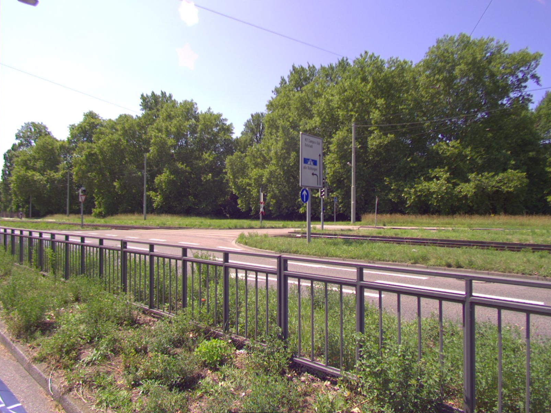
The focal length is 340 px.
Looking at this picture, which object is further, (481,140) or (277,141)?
(277,141)

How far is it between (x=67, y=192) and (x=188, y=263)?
70.8 meters

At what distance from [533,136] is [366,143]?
747 inches

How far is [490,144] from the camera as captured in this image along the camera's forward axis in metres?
41.3

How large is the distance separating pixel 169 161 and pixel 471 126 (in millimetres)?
48553

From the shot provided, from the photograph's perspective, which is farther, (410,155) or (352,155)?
(410,155)

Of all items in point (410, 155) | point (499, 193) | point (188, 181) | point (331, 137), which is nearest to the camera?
point (499, 193)

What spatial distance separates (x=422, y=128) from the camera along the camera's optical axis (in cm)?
4368

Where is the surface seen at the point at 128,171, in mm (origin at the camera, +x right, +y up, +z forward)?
(-27825, 6393, 63639)

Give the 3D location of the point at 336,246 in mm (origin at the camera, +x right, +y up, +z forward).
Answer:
(2245, -1430, 12877)

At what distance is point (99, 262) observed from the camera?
7354 millimetres

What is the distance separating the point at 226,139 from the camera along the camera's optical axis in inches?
2774

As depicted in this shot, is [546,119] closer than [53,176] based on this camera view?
Yes

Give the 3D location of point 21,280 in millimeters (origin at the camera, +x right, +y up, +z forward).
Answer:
(-4475, -1273, 5848)

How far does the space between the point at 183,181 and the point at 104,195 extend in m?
19.3

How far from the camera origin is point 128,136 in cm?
6780

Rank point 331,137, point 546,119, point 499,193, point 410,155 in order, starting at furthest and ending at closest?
point 546,119
point 331,137
point 410,155
point 499,193

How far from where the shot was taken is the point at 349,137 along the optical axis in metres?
41.8

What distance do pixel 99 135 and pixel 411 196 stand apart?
63.4m

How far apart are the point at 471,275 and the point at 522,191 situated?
3551 centimetres

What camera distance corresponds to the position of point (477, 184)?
1480 inches

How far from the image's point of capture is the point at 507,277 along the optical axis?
882 centimetres

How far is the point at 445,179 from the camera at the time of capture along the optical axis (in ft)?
125
